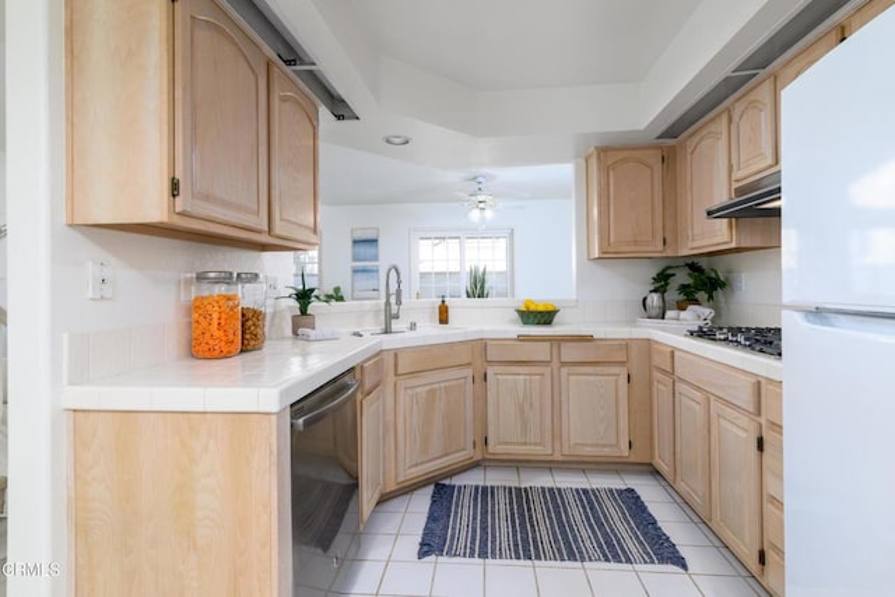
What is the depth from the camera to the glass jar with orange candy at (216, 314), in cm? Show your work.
Edges: (216, 270), (216, 359)
Physical span across the view: about 30.9 cm
Apparent span = 359 - 270 = 89 px
Focal length: about 450 px
Distance = focal length * physical span / apparent span = 450 * 30.9 / 89 = 156.2 cm
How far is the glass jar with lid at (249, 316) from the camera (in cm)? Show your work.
Edges: (250, 272), (255, 351)
Physical span across the view: about 31.3 cm
Apparent span = sqrt((255 - 250)^2 + (351 - 272)^2) = 79 px
Distance = focal length * physical span / apparent span = 450 * 31.3 / 79 = 178.3 cm
